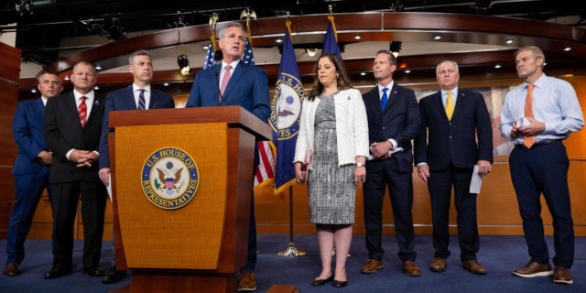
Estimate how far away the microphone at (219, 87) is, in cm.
253.6
